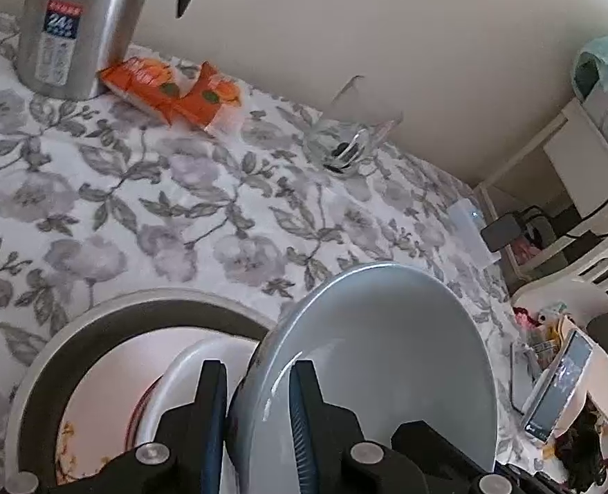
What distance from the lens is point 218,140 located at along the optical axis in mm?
450

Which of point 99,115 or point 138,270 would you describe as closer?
point 138,270

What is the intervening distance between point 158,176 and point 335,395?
309 millimetres

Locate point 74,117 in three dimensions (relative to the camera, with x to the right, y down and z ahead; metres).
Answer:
(-0.229, -0.136, 0.372)

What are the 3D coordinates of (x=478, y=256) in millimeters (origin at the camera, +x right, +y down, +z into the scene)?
(279, 13, 640)

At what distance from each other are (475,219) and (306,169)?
30.9 cm

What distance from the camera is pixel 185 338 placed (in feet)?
0.864

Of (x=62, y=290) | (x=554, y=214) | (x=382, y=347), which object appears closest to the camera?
(x=382, y=347)

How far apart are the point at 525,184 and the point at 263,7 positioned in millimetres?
633

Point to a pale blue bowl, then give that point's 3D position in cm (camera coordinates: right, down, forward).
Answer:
(381, 364), at (3.1, 4.5, 16.0)

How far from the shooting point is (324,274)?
17.44 inches

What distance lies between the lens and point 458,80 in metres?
0.635

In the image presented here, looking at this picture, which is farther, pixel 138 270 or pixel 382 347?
pixel 138 270

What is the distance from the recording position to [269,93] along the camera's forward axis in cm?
57.2

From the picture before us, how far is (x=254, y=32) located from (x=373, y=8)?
0.171m

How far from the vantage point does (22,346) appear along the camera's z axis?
0.247m

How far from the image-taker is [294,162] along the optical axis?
51.5 centimetres

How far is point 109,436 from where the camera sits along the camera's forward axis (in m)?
0.221

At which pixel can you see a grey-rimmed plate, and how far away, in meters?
(49, 364), 0.202 meters
